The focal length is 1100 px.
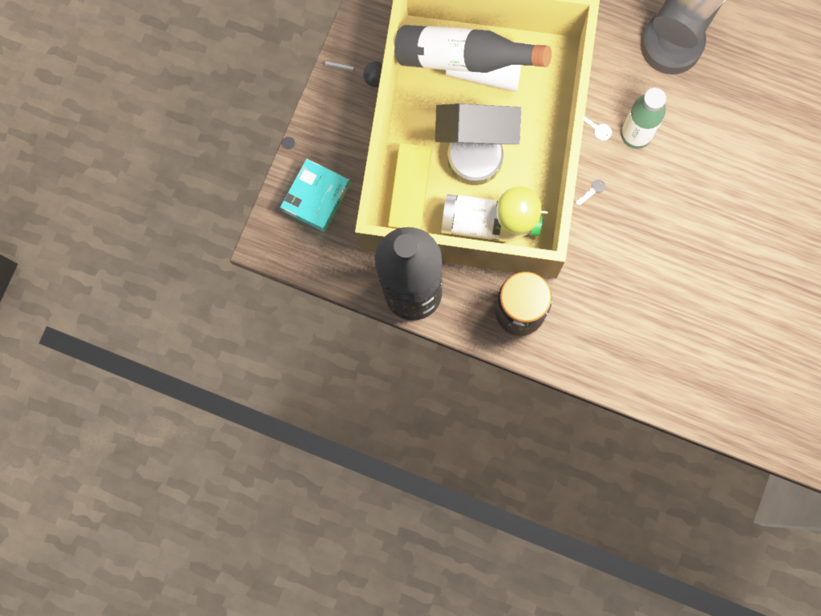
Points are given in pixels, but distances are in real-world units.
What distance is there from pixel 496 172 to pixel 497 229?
0.330 feet

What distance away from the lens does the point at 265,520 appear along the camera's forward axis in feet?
8.05

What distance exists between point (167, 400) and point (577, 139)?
130.7 cm

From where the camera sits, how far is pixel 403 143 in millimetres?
1670

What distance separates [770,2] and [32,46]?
1.77 m

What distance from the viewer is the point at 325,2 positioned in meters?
2.66

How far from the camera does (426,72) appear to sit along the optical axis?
1.72m

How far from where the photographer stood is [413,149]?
1668mm

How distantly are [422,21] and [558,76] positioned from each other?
233 mm

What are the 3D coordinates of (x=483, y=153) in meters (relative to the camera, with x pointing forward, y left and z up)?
(1.661, -0.111, 0.234)

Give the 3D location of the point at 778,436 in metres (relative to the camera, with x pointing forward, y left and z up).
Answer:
(1.613, -0.540, -0.189)

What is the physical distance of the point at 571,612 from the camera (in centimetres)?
239.9

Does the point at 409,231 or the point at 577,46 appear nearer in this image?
the point at 409,231

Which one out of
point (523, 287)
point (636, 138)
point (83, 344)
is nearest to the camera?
point (83, 344)

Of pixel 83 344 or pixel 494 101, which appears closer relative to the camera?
pixel 83 344

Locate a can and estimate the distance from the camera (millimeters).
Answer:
(475, 162), 1659 millimeters

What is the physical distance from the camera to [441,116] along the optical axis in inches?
63.05

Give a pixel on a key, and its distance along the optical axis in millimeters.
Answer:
[593,190], 1683 millimeters

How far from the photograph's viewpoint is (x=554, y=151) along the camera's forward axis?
169.5 centimetres
